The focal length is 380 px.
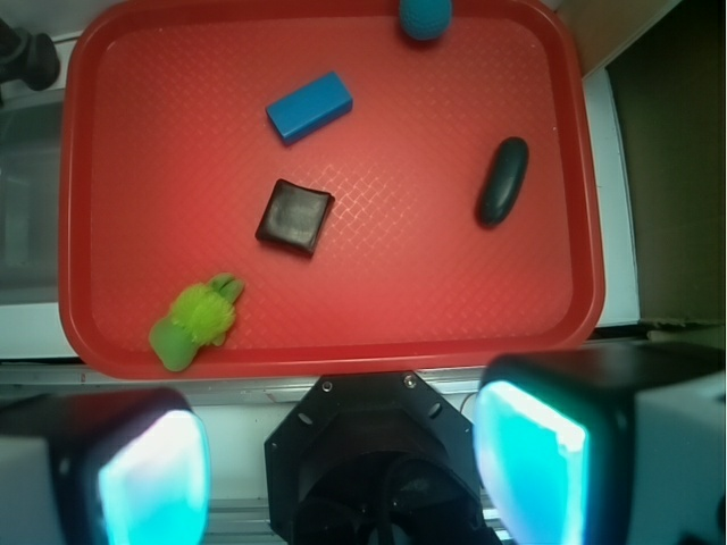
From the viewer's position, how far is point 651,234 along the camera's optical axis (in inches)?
11.26

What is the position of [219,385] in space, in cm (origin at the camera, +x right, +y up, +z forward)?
(-9.3, -8.0, 27.5)

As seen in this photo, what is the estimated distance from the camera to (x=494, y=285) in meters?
0.288

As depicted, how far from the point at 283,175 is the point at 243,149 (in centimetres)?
3.8

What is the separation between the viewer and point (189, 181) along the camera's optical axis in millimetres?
285

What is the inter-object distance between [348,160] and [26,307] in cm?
28.2

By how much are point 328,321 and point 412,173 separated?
132mm

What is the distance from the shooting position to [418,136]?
0.293m

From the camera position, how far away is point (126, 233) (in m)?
0.281

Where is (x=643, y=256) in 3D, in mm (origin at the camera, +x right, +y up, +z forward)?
(246, 18, 293)

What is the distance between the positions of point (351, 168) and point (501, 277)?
14.4cm

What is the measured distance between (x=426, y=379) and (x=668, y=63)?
304 millimetres

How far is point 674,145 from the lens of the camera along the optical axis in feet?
0.853

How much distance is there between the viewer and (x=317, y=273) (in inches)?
11.19

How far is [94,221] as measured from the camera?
28.1 cm

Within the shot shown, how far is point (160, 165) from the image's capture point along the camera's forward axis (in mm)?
285

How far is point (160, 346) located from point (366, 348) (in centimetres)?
14.2

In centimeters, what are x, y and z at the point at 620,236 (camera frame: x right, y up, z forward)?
(22.9, 3.4, 29.9)
